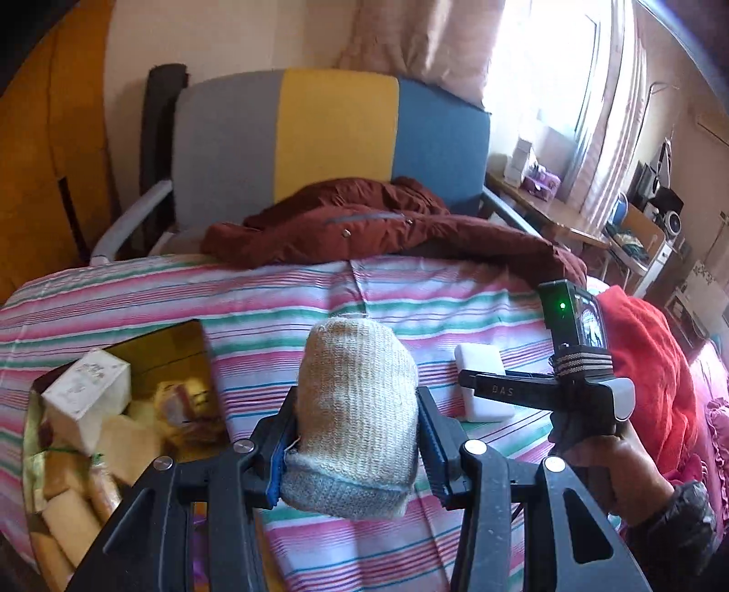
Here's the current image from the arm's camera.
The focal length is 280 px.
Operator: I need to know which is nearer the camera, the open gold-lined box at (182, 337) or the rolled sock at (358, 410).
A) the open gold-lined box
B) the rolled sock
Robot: B) the rolled sock
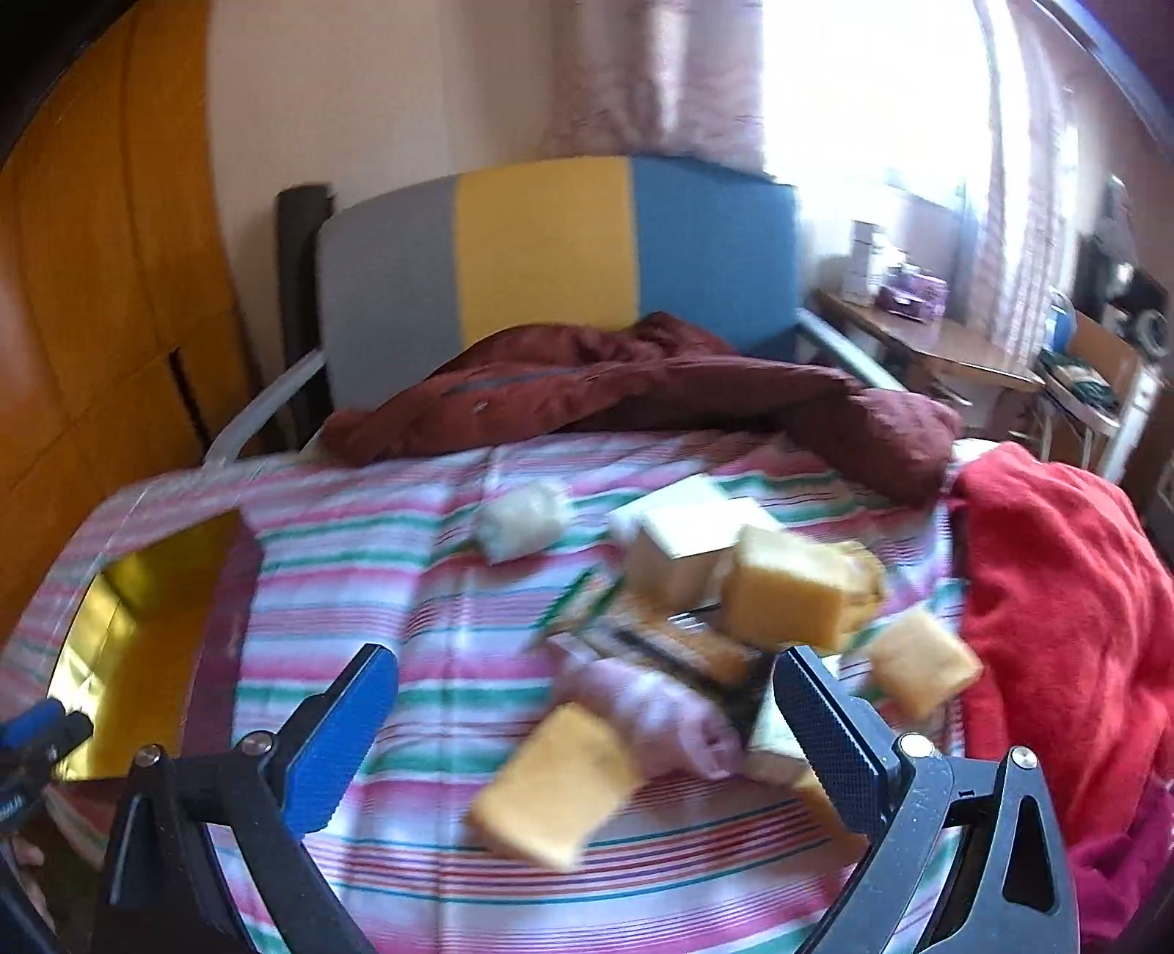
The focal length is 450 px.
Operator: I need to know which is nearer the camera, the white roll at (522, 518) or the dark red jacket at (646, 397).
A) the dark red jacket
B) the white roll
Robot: B) the white roll
